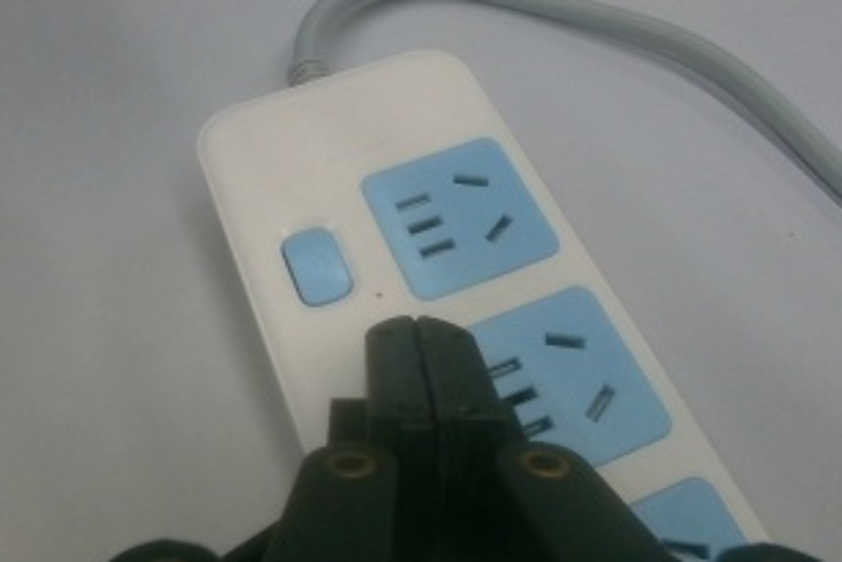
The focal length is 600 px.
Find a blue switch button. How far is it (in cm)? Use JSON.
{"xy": [311, 250], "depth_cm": 12.7}
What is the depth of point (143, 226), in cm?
16.3
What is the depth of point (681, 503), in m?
0.105
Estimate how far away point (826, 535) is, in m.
0.131
